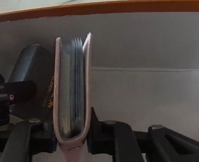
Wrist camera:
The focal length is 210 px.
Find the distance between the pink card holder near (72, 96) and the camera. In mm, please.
~103 mm.

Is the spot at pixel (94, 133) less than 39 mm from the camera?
No.

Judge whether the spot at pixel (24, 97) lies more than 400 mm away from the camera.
No.

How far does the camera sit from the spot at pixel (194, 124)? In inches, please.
~8.6 in.

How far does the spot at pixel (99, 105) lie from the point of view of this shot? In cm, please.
~25.3 cm.

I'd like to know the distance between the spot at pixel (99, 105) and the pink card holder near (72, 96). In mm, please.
~152 mm.

